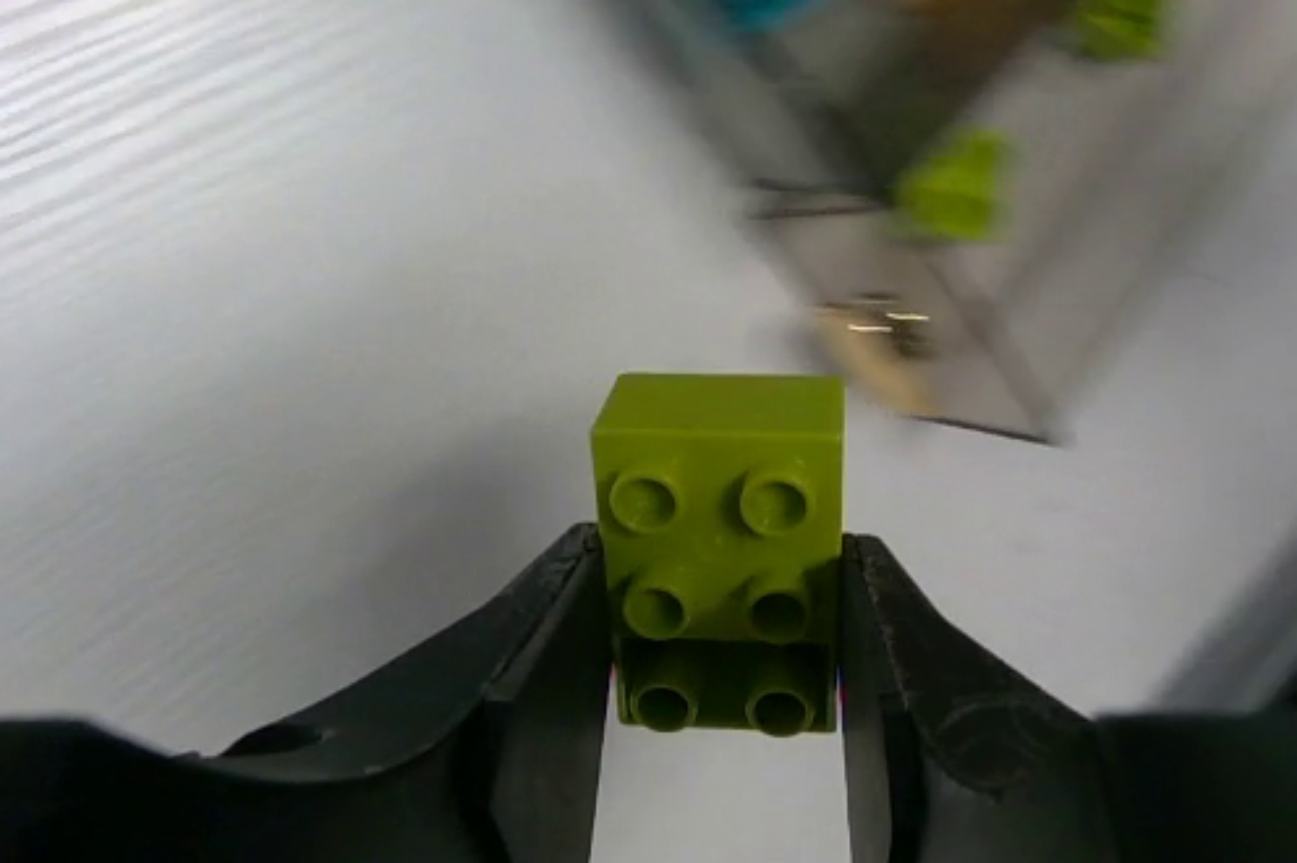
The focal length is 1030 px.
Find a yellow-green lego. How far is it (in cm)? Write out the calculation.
Location: (720, 547)
Edges: (717, 375), (717, 728)
Span in the image = 728 - 375 = 353 px
Physical span ≈ 4.9 cm
Distance = focal length × physical span / span in the image = 1030 × 4.9 / 353 = 14.3 cm
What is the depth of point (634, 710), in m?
0.141
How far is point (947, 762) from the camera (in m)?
0.068
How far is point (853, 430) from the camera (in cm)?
30.6
